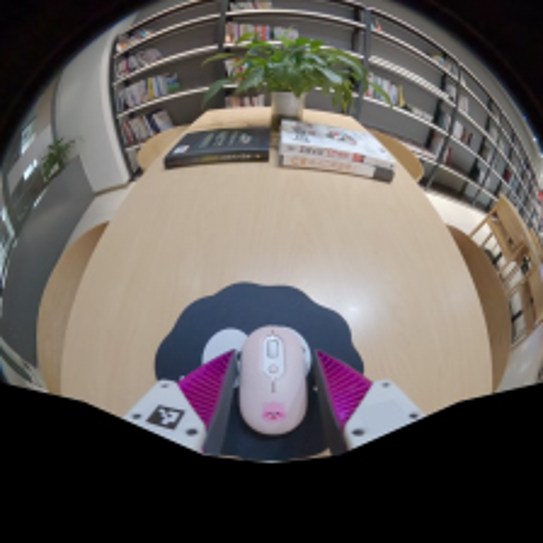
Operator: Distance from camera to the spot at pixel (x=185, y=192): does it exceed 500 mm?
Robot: No.
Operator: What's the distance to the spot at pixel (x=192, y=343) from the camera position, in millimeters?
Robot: 205 mm.
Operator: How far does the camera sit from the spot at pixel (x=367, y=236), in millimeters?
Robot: 304 mm.
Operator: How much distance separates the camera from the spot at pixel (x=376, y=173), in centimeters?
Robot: 39.9 cm.
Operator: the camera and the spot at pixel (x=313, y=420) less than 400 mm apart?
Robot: Yes.
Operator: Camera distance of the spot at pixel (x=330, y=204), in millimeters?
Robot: 342 mm.
